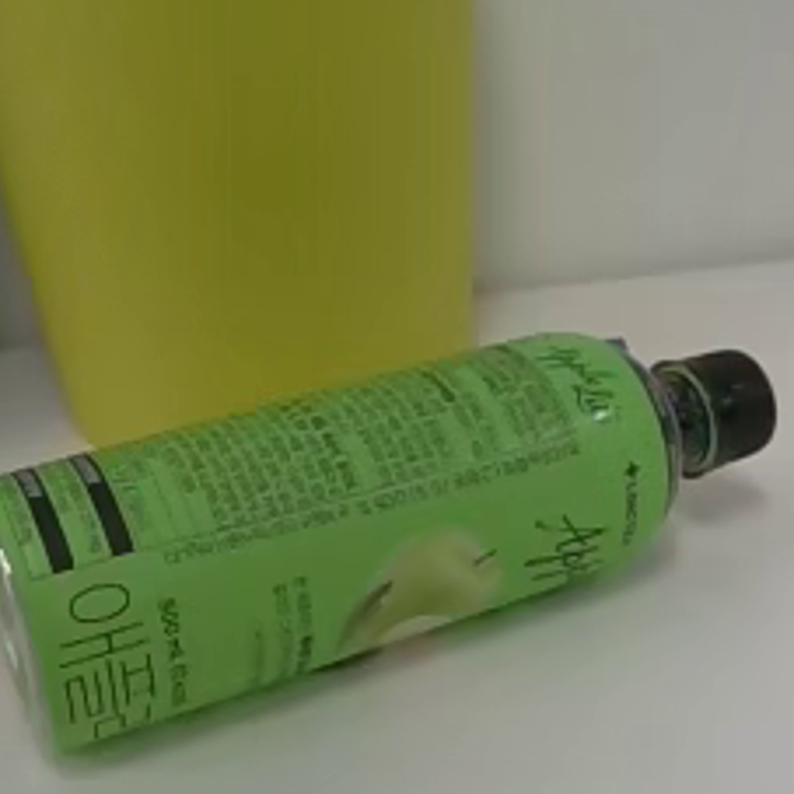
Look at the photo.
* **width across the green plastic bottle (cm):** 6.1
